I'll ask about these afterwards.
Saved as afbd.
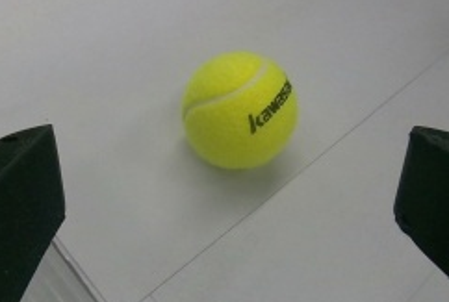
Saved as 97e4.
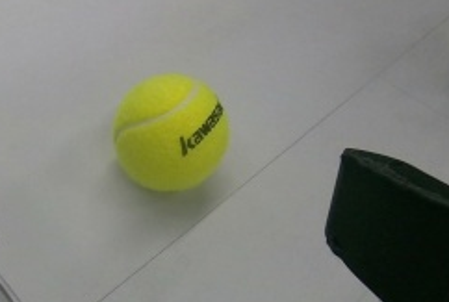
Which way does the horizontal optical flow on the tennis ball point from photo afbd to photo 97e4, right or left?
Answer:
Left
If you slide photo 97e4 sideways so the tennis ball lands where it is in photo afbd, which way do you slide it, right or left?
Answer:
Right
